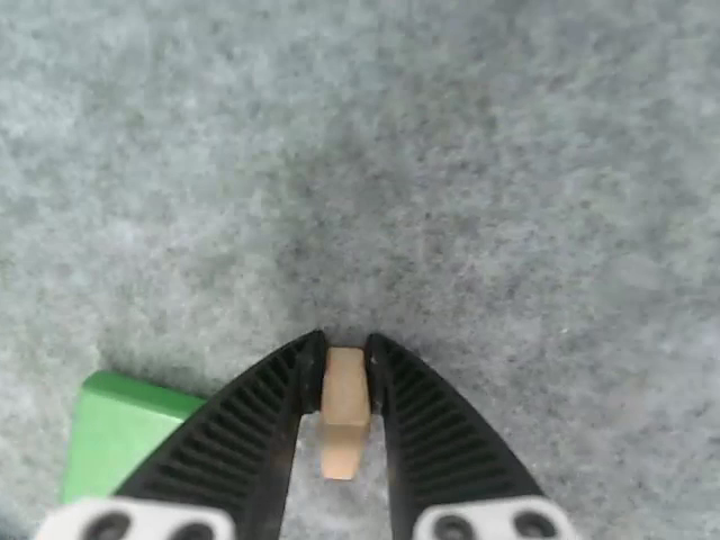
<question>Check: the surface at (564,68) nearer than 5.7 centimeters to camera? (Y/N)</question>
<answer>N.</answer>
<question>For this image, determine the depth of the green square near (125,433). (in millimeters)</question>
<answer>124 millimeters.</answer>
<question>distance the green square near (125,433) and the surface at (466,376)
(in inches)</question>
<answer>3.3 inches.</answer>
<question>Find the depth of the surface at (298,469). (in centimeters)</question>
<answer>13.2 centimeters.</answer>
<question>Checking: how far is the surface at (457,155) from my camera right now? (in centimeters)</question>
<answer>10.9 centimeters.</answer>
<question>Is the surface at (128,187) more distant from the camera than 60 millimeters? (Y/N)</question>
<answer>Y.</answer>
